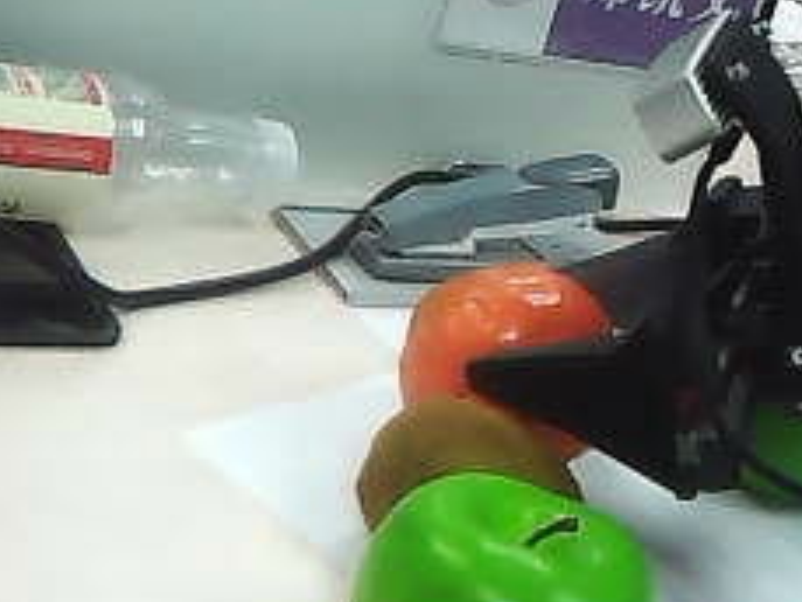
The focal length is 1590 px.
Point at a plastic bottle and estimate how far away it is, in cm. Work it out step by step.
Location: (47, 141)
Edges: (56, 218), (75, 72)
Size in pixels = √((75 − 56)² + (218 − 72)²) = 147 px
Physical size ≈ 6.0 cm
Depth = focal length × physical size / size in pixels = 1590 × 6.0 / 147 = 64.9 cm
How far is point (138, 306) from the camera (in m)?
0.623
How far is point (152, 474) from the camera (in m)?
0.519
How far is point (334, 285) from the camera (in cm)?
68.4
